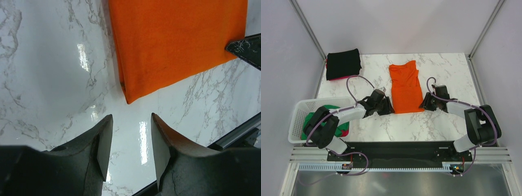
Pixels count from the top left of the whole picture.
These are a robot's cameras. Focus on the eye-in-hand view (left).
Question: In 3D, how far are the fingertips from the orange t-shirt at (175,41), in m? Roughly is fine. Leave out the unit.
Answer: 0.10

